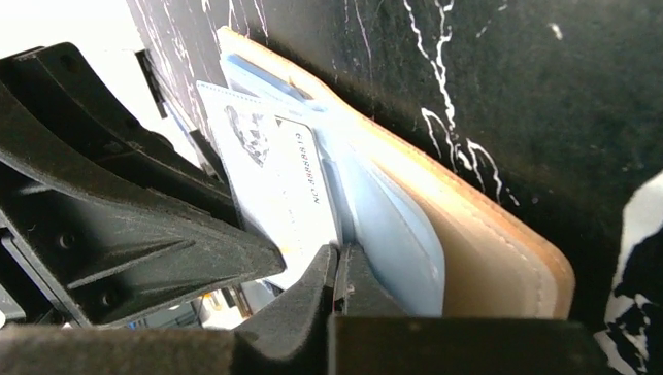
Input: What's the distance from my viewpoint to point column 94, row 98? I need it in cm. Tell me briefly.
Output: Point column 94, row 98 is at a depth of 18.7 cm.
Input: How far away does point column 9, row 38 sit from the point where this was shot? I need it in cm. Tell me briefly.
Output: The camera is separated from point column 9, row 38 by 51.8 cm.
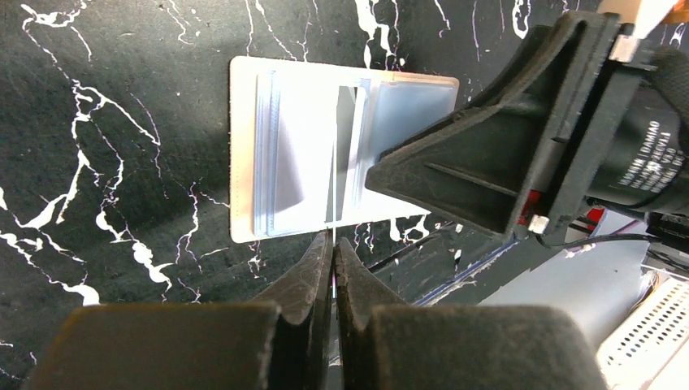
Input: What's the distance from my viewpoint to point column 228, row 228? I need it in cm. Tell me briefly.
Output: Point column 228, row 228 is at a depth of 20.7 cm.
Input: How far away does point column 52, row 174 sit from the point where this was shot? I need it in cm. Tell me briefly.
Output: The camera is separated from point column 52, row 174 by 15.5 cm.
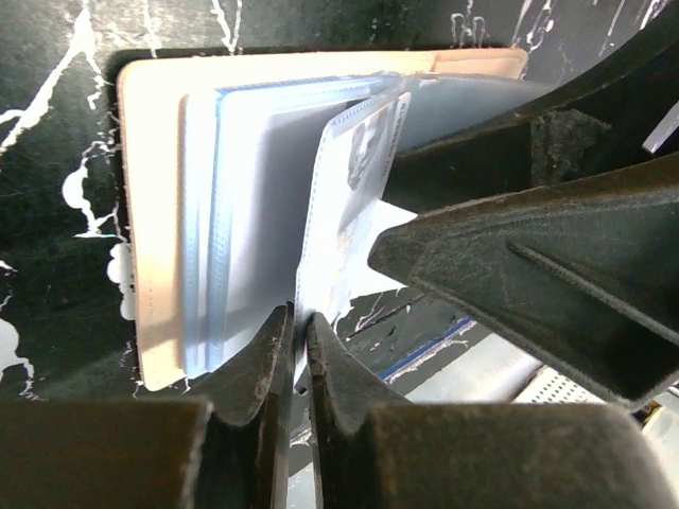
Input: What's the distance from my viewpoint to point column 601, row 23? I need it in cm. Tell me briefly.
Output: Point column 601, row 23 is at a depth of 22.7 cm.
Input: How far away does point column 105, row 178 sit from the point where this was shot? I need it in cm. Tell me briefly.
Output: The camera is separated from point column 105, row 178 by 10.0 cm.
